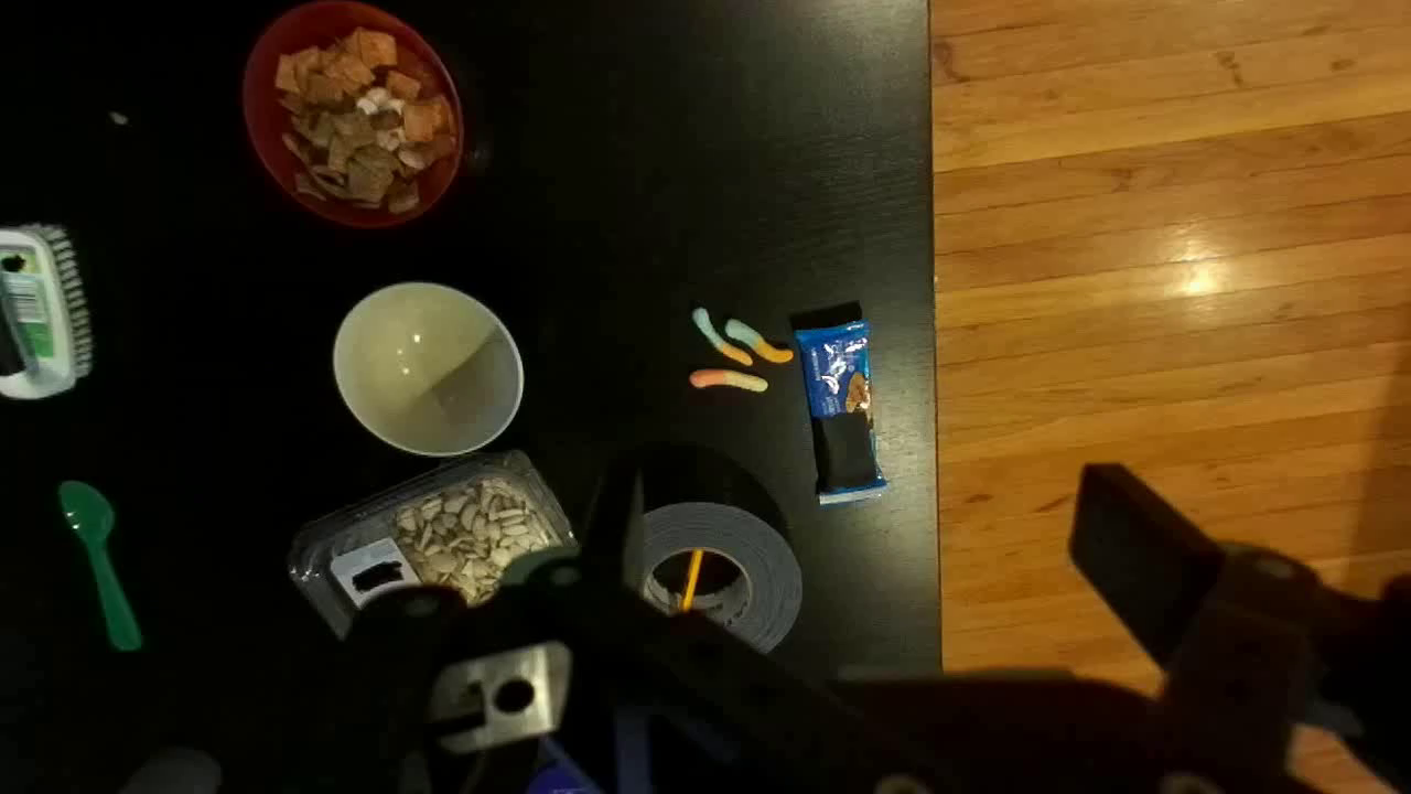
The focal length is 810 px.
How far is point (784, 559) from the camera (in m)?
0.577
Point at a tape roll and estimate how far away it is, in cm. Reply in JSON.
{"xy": [761, 562], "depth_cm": 57.7}
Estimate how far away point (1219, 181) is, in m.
1.292
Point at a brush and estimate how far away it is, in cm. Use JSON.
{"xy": [43, 315], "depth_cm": 50.9}
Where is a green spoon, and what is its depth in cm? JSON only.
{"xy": [99, 562], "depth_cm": 61.8}
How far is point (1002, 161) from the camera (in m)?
1.268
